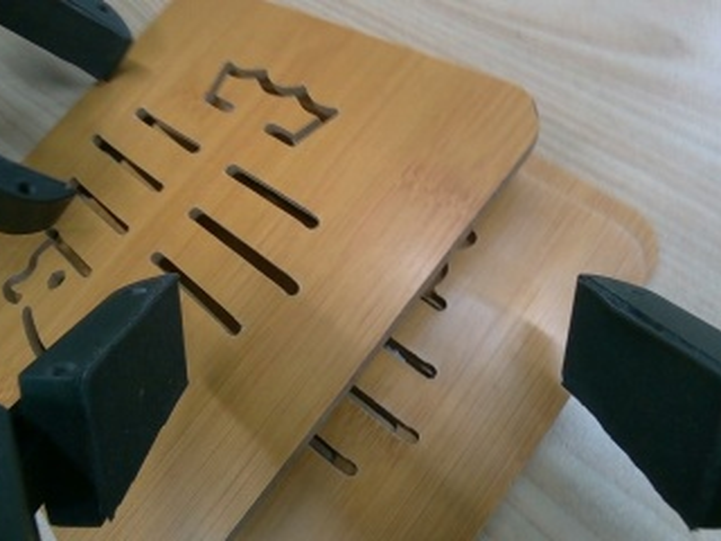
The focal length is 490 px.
<question>Work out how far the surface at (582, 190) is from the surface at (679, 237). Give it in mm.</question>
<answer>28 millimetres</answer>
<question>In three-dimensional space, how far apart are the surface at (395, 167) and the surface at (562, 82), in mm?</question>
<answer>74 millimetres</answer>
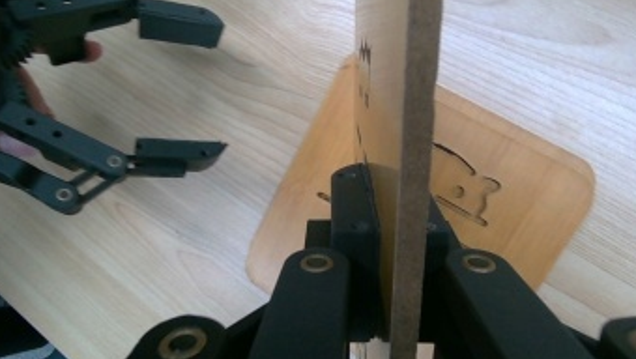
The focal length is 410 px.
<question>Work out how far the surface at (343, 176) is from the surface at (275, 311). Give it in mm.</question>
<answer>57 millimetres</answer>
<question>In three-dimensional space, how far apart are the surface at (139, 96) and the surface at (186, 96), in mm?</question>
<answer>38 millimetres</answer>
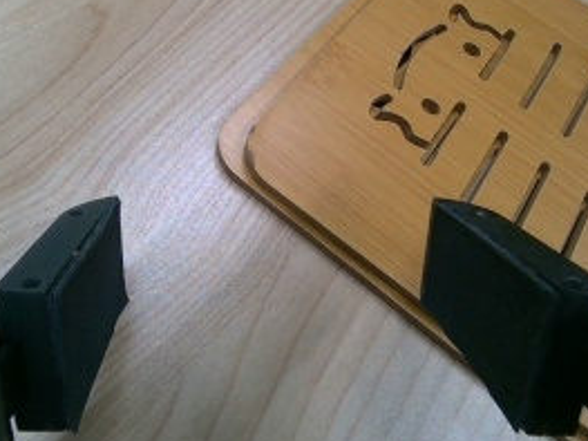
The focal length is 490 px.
<question>Work out how far the surface at (34, 289) is from the surface at (273, 251). Give it in mm.</question>
<answer>72 millimetres</answer>
<question>In three-dimensional space, how far apart are the surface at (437, 45) and the surface at (390, 305), in mm?</question>
<answer>86 millimetres</answer>
